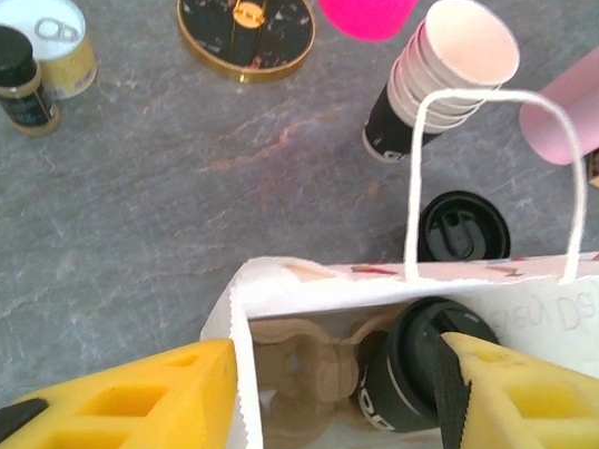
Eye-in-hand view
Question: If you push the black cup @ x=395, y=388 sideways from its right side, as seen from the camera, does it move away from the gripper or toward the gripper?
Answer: toward the gripper

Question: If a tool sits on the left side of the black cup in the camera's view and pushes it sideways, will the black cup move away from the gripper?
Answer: yes

